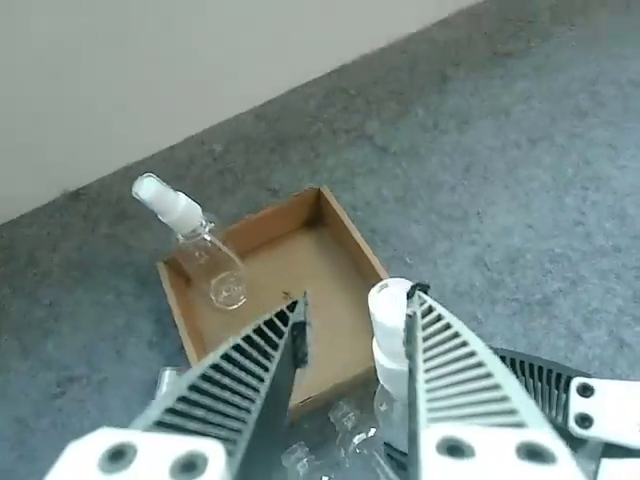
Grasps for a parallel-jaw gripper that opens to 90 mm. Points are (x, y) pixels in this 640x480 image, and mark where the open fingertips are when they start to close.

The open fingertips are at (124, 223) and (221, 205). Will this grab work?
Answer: Yes

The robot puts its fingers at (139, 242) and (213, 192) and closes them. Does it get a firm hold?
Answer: Yes

